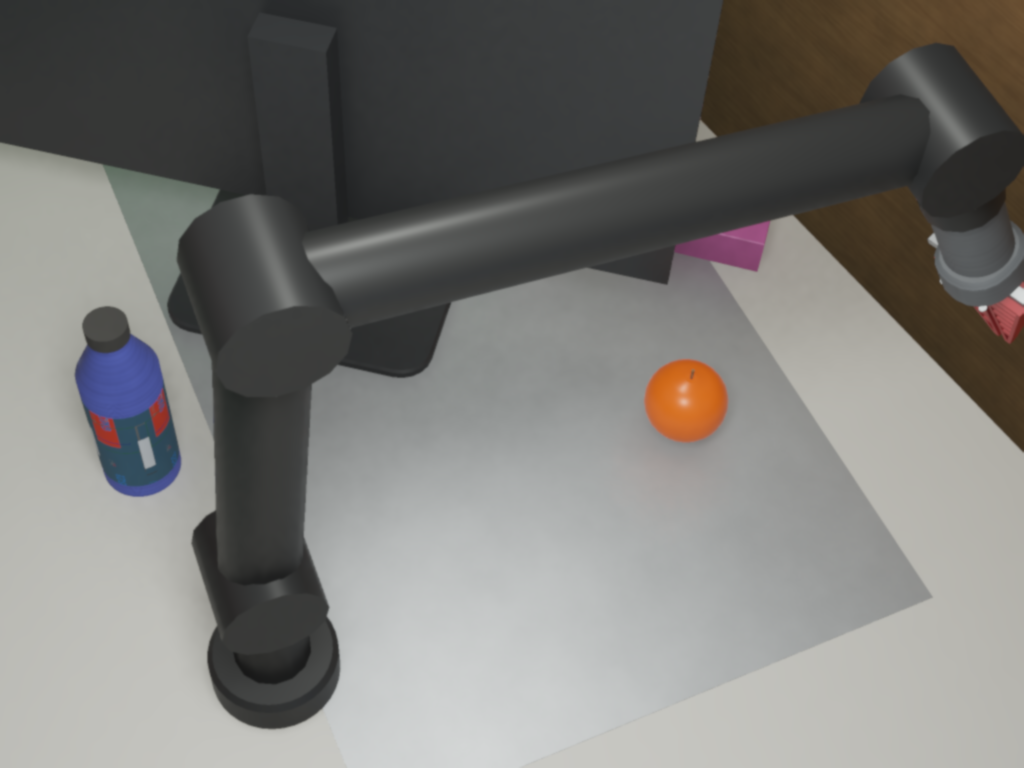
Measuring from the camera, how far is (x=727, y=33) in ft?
5.72

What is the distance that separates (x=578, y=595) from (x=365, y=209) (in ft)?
1.11

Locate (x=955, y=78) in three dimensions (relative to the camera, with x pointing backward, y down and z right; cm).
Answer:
(-89.1, -17.1, 24.8)

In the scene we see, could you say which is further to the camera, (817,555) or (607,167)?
(817,555)

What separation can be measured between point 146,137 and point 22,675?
41.3 cm

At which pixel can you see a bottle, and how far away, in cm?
(126, 406), 109.0 cm

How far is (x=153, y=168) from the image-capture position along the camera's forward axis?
1.25 m

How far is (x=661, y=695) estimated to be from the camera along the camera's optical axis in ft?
3.63

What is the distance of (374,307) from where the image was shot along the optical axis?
0.78m

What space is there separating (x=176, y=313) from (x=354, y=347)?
0.481ft

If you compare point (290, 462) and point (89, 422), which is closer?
point (290, 462)

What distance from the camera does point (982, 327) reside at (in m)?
1.58

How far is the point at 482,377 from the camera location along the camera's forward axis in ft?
4.13

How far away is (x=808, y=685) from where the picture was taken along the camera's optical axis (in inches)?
44.03

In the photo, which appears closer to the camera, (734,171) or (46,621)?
(734,171)

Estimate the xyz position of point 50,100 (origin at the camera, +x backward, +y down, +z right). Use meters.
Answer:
(-1.212, -0.216, -0.352)

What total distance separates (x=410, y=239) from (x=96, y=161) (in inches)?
22.07

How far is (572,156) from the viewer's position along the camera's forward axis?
1.13 meters
